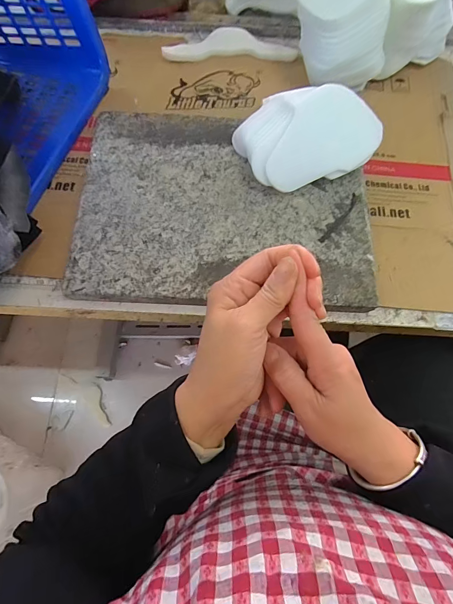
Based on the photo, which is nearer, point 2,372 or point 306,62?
point 306,62

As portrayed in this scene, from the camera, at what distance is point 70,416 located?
1098mm

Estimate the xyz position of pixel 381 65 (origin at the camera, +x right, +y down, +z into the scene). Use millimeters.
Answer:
(251, -382, 543)

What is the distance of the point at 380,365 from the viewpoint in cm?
53.3

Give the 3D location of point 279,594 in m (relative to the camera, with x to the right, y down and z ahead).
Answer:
(0.027, 0.147, 0.168)

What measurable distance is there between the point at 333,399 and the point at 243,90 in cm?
54.3

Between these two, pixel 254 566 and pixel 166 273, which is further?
pixel 166 273

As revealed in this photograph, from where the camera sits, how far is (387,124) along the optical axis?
563 millimetres

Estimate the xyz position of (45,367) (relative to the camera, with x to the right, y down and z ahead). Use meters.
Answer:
(-0.662, 0.239, 1.227)

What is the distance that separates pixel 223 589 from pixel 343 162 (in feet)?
1.54

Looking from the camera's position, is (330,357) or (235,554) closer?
(235,554)

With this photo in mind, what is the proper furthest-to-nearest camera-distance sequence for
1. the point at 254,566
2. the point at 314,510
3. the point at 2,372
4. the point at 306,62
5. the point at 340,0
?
the point at 2,372 → the point at 306,62 → the point at 340,0 → the point at 314,510 → the point at 254,566

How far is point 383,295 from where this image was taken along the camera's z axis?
0.46 metres

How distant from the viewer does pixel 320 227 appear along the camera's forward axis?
456 mm

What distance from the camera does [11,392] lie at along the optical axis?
1185 millimetres

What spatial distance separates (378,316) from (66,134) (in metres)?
0.54

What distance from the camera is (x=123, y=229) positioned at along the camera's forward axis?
1.478 ft

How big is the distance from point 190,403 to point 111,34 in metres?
0.69

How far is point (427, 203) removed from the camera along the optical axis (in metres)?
0.50

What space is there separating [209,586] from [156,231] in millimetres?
377

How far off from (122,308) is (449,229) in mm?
473

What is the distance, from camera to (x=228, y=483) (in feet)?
1.19

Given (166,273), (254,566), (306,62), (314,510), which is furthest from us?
(306,62)
